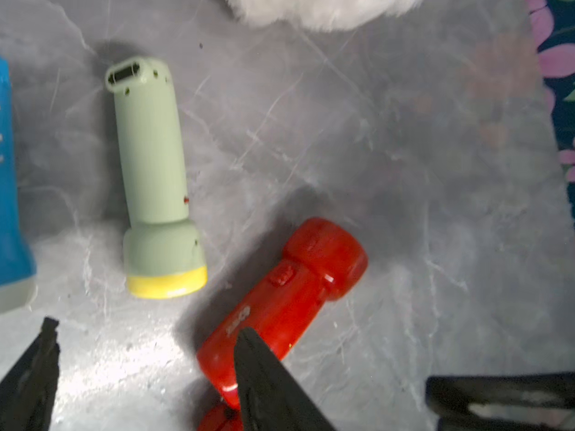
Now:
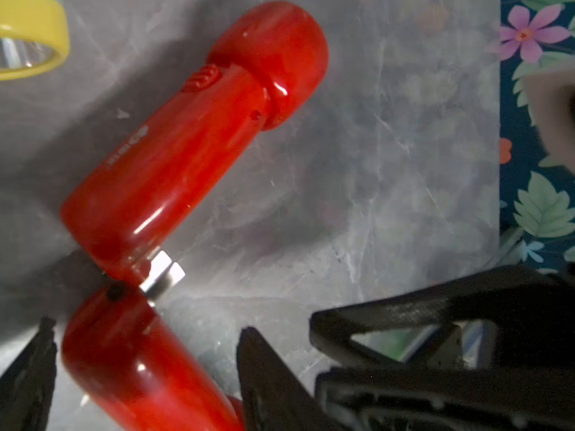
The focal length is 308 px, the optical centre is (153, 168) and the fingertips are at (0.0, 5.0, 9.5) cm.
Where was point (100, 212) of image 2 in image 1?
[223, 364]
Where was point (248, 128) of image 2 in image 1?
[314, 308]
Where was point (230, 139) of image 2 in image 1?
[302, 317]
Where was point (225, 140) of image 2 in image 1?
[299, 318]
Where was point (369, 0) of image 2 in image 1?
[409, 173]
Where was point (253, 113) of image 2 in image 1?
[316, 300]
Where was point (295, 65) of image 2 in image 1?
[340, 266]
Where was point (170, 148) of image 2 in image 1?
[265, 325]
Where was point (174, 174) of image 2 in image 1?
[269, 340]
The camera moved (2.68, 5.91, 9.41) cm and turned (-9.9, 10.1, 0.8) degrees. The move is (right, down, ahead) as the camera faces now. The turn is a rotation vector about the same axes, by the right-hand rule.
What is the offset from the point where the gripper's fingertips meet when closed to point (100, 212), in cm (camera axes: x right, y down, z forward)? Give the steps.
Same point in image 1: (223, 364)
Lens distortion: small, but non-square pixels can throw off triangulation
Depth ≈ 10.3 cm
Right of the camera = (x - centre x) × depth / focal length = (100 - 153) × 10.3 / 308 = -1.8 cm
Down from the camera = (y - centre y) × depth / focal length = (212 - 168) × 10.3 / 308 = 1.5 cm
Offset = (right, down, depth) - fingertips = (-1.8, 1.5, 10.3) - (0.0, 5.0, 9.5) = (-1.8, -3.5, 0.8) cm
Would closing now pinch that exact spot? no
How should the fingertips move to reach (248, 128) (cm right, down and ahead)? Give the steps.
Same point in image 1: (314, 308)
Lens distortion: small, but non-square pixels can throw off triangulation
Depth ≈ 11.9 cm
Right of the camera = (x - centre x) × depth / focal length = (248 - 153) × 11.9 / 308 = 3.7 cm
Down from the camera = (y - centre y) × depth / focal length = (128 - 168) × 11.9 / 308 = -1.5 cm
Offset = (right, down, depth) - fingertips = (3.7, -1.5, 11.9) - (0.0, 5.0, 9.5) = (3.7, -6.5, 2.4) cm
Would closing now pinch that exact spot? no
